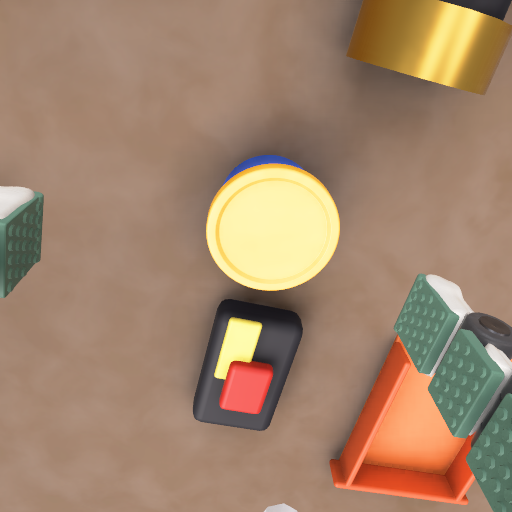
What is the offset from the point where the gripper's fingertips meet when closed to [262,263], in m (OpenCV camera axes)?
(0.011, 0.001, 0.115)

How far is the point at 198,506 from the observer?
1.411 feet

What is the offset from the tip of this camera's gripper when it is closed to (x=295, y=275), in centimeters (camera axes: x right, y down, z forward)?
(2.9, 0.8, 11.9)

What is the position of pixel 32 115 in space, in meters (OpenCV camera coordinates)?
(-0.127, -0.080, 0.270)

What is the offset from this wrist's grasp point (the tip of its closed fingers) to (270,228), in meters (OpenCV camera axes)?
(0.015, -0.018, 0.106)

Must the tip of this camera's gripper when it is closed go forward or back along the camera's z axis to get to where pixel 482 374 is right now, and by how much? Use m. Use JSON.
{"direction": "back", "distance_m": 0.037}

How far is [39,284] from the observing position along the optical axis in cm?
32.0

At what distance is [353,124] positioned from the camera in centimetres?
28.0

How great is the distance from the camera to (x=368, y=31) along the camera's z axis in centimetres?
21.7

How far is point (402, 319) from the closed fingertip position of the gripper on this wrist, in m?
0.058

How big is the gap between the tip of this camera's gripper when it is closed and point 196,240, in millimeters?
164

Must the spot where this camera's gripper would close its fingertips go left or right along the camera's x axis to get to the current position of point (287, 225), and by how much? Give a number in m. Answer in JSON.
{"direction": "right", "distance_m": 0.024}

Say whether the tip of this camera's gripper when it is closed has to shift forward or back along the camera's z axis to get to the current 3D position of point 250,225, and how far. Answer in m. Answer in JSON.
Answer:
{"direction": "forward", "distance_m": 0.104}

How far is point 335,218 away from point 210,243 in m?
0.068

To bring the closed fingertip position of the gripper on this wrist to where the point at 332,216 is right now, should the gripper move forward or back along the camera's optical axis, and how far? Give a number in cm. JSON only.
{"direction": "forward", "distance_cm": 10.2}

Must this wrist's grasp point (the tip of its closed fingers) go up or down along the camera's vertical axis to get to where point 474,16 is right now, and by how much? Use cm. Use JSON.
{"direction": "up", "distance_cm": 10.3}

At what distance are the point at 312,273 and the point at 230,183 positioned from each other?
69 millimetres

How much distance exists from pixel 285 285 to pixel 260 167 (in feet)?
0.228

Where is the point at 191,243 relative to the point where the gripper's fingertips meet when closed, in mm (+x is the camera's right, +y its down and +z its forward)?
(-35, -11, 161)

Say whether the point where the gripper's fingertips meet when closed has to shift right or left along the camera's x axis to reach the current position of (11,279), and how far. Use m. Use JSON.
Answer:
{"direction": "left", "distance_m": 0.058}
